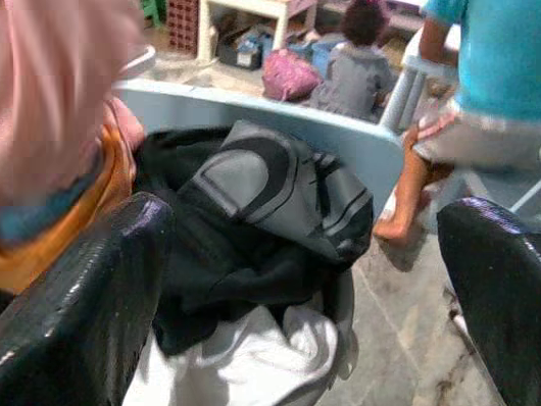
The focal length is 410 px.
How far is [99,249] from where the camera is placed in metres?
0.07

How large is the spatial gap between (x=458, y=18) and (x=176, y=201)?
3.595 ft

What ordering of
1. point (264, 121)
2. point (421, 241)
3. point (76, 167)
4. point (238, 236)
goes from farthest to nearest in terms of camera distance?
1. point (421, 241)
2. point (264, 121)
3. point (238, 236)
4. point (76, 167)

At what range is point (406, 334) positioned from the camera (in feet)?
3.36

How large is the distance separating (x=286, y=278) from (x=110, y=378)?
0.18 m

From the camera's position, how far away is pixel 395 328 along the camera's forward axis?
1.03 m

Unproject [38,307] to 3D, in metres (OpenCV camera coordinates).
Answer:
(-0.034, 0.015, 0.060)

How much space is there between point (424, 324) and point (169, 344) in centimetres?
94.9

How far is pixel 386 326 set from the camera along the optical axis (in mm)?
1035

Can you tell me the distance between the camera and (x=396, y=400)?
899 millimetres

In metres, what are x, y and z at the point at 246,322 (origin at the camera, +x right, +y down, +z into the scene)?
(-0.015, 0.078, 0.268)

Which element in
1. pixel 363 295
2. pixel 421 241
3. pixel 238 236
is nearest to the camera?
pixel 238 236

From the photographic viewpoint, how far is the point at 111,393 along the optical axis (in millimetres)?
71

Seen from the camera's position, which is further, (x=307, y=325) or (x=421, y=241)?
(x=421, y=241)

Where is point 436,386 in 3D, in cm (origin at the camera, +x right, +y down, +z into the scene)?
(37.8, 41.6, 93.1)

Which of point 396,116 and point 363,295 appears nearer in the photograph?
point 363,295

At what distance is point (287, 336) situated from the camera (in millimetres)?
279

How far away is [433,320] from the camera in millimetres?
1064

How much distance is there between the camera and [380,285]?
1132 mm

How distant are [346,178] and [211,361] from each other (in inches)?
5.96

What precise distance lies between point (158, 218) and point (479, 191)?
111.0 centimetres

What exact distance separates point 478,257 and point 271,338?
20.8 cm

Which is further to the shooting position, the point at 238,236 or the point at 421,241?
the point at 421,241
